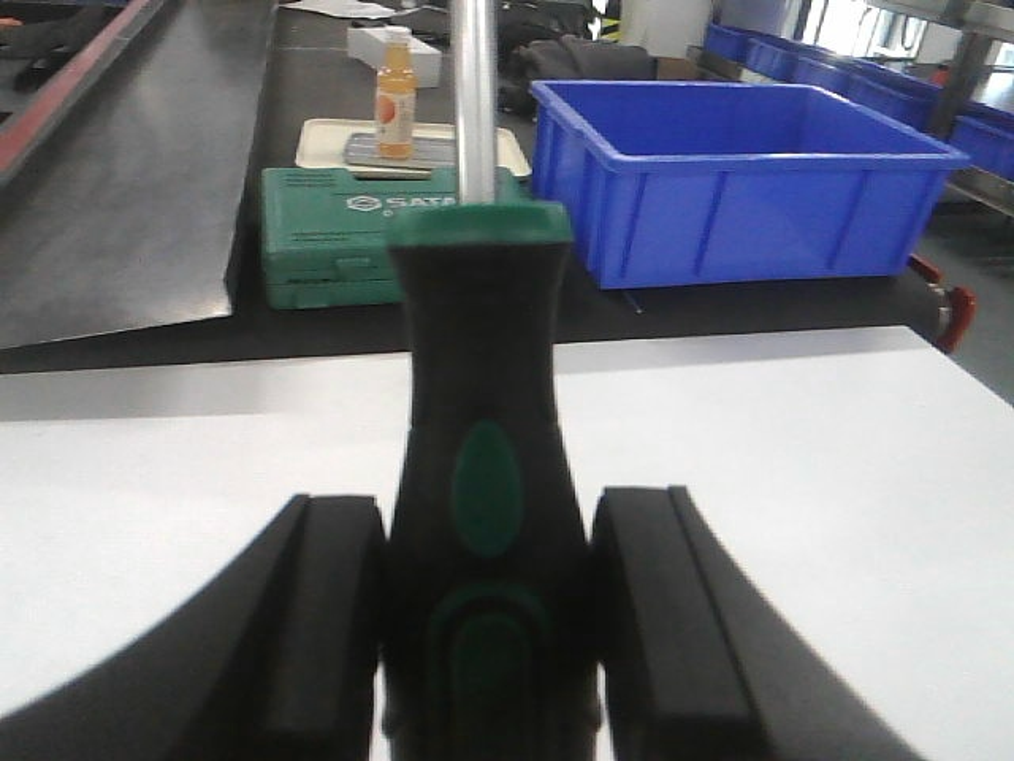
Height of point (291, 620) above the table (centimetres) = 42.0
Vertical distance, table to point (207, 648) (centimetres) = 42.6
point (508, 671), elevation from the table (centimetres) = 40.8
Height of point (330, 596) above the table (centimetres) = 42.0
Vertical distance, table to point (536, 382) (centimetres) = 43.5
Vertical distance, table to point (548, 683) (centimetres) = 40.6
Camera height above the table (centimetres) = 49.6
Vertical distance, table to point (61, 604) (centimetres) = 0.0
